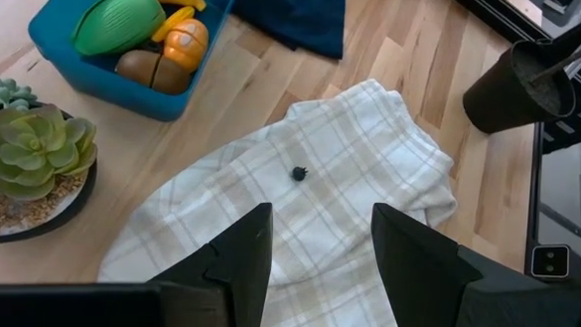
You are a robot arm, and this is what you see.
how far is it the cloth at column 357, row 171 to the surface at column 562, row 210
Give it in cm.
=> 226.5 cm
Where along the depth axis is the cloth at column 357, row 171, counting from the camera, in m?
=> 0.368 m
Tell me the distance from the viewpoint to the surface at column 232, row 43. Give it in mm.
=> 388 mm
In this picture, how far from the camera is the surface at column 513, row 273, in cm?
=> 6.1 cm
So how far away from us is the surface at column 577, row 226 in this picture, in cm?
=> 193.1 cm
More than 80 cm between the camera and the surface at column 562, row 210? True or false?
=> true
